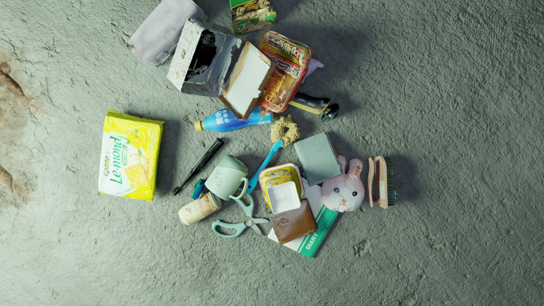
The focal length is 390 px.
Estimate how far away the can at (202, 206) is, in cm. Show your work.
Edges: (180, 219), (219, 197)
True size across the view: about 12.8 cm
Size in the image = sqrt((219 - 180)^2 + (219 - 197)^2) = 45 px
Distance = focal length * true size / size in the image = 390 * 12.8 / 45 = 110.9 cm
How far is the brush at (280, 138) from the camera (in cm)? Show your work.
Edges: (299, 129), (246, 190)
True size across the view: about 22.8 cm
Size in the image = sqrt((299 - 246)^2 + (190 - 129)^2) = 81 px
Distance = focal length * true size / size in the image = 390 * 22.8 / 81 = 109.8 cm
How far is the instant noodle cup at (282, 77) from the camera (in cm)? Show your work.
Edges: (275, 32), (275, 113)
True size across the view: about 21.2 cm
Size in the image = 113 - 32 = 81 px
Distance = focal length * true size / size in the image = 390 * 21.2 / 81 = 102.1 cm
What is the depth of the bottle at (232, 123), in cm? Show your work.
Edges: (194, 127), (271, 112)
True size across the view: about 21.4 cm
Size in the image = sqrt((271 - 194)^2 + (127 - 112)^2) = 78 px
Distance = focal length * true size / size in the image = 390 * 21.4 / 78 = 107.0 cm
